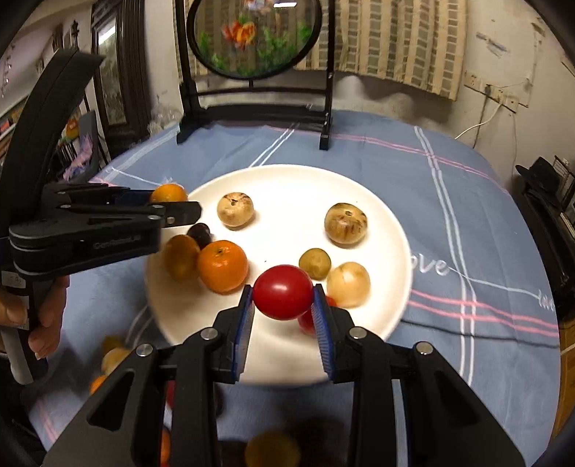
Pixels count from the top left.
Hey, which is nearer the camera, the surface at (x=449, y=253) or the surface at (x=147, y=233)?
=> It looks like the surface at (x=147, y=233) is nearer.
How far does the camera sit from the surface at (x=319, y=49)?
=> The camera is 689 mm from the surface at (x=319, y=49).
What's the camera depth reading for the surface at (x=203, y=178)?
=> Roughly 335 mm from the viewpoint.
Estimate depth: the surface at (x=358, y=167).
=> 344 mm, roughly.
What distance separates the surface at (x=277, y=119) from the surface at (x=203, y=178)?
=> Close to 230 mm.
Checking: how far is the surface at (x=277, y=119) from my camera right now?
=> About 452 mm from the camera.
